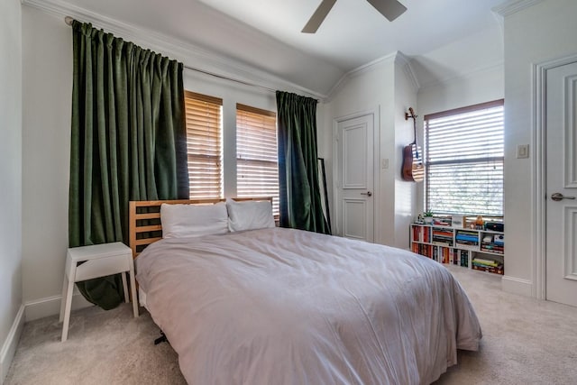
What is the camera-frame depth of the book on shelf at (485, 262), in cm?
296.2
